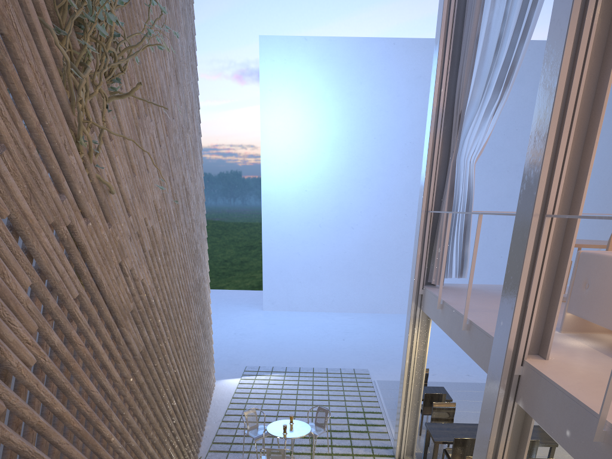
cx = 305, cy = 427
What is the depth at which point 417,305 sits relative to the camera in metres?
3.56

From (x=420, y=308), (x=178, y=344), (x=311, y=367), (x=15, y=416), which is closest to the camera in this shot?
(x=15, y=416)

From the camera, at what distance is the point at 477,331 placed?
7.61 feet

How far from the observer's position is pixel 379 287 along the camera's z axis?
9551 millimetres

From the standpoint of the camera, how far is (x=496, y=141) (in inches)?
335

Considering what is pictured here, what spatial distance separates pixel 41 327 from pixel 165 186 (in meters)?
1.96

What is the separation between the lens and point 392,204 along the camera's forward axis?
895 centimetres

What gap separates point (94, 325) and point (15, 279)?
0.55 metres

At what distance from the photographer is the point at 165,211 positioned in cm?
280

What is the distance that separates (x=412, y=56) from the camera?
805 cm

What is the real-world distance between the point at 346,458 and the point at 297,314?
237 inches

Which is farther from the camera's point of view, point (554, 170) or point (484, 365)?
point (484, 365)

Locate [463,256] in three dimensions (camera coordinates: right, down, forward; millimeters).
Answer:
(1084, -1178, 3385)

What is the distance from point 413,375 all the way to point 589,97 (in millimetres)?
2330

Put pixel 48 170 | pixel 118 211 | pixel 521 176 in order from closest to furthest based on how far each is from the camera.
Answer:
pixel 48 170 < pixel 118 211 < pixel 521 176

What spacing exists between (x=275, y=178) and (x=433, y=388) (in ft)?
19.9

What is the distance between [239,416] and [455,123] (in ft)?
9.70

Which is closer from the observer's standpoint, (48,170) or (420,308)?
(48,170)

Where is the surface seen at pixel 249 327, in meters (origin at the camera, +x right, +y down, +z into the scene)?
(-0.96, -1.69, 8.38)

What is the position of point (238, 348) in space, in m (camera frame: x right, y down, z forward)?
(-0.99, -1.15, 7.17)

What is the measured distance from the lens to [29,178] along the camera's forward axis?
113 centimetres

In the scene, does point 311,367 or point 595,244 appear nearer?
point 595,244

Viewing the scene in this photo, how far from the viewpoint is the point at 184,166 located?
3.62 metres
